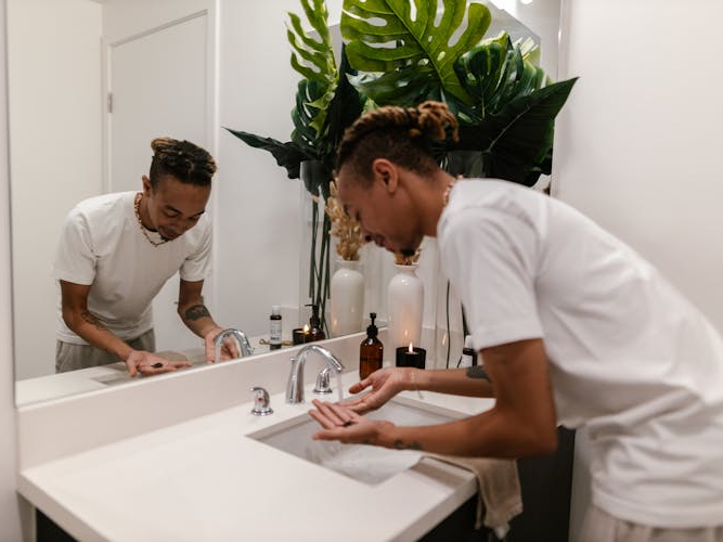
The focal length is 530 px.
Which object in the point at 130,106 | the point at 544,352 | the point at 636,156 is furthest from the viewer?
the point at 636,156

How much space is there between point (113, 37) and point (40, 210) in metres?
0.38

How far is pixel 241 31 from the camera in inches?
54.9

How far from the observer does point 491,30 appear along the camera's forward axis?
1745 mm

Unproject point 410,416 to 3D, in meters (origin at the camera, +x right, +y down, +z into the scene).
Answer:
(0.13, 0.39, 1.40)

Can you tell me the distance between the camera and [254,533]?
744 millimetres

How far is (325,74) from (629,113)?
2.83 ft

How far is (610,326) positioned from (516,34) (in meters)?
1.29

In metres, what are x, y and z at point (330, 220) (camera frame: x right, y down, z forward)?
(-0.10, -0.16, 1.65)

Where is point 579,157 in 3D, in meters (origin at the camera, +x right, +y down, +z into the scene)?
(0.63, -0.33, 1.54)

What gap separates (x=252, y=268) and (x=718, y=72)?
1264mm

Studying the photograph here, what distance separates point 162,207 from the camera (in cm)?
116

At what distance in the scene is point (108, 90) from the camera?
104cm

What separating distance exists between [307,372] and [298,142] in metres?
0.68

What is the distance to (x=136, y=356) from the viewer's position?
1127mm

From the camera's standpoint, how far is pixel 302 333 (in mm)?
1552

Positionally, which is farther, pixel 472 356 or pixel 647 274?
pixel 472 356

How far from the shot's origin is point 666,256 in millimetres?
1401

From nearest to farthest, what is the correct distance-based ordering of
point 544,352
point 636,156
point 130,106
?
point 544,352
point 130,106
point 636,156

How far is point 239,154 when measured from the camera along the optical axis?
1.38 m

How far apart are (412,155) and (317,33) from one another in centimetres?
93

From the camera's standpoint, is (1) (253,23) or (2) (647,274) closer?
(2) (647,274)

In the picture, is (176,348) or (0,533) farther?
(176,348)
